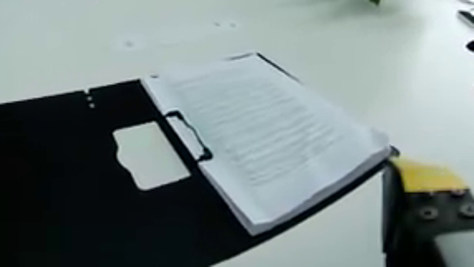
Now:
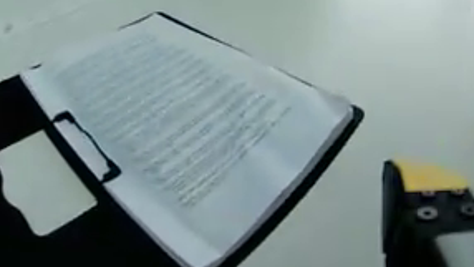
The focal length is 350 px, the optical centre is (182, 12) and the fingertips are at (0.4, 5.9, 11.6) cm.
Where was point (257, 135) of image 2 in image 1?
[316, 150]
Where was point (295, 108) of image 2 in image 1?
[348, 137]
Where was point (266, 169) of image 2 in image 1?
[316, 173]
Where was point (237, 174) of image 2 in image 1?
[296, 173]
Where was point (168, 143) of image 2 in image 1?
[250, 144]
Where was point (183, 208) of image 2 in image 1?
[252, 187]
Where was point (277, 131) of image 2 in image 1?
[331, 150]
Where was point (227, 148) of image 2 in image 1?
[294, 154]
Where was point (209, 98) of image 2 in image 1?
[286, 119]
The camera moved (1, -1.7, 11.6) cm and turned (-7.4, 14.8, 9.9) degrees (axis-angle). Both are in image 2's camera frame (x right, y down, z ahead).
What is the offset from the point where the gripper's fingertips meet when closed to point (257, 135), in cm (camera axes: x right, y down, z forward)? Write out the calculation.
Same point in image 1: (316, 150)
Lens distortion: too large to triangulate
Depth by eye: about 27.7 cm
Right of the camera: about 6.3 cm
Down from the camera: about 10.4 cm
From the fingertips = (right, down, depth) - fingertips = (6.3, 10.4, 27.7) - (0.4, 5.9, 11.6) = (5.9, 4.5, 16.1) cm
If I closed now, would that point be between the fingertips? no
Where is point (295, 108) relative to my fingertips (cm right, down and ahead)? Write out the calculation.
Same point in image 1: (348, 137)
Lens distortion: too large to triangulate
Depth by eye: about 30.2 cm
Right of the camera: about 10.4 cm
Down from the camera: about 8.9 cm
From the fingertips = (right, down, depth) - fingertips = (10.4, 8.9, 30.2) - (0.4, 5.9, 11.6) = (10.0, 3.0, 18.6) cm
If I closed now, would that point be between the fingertips? no
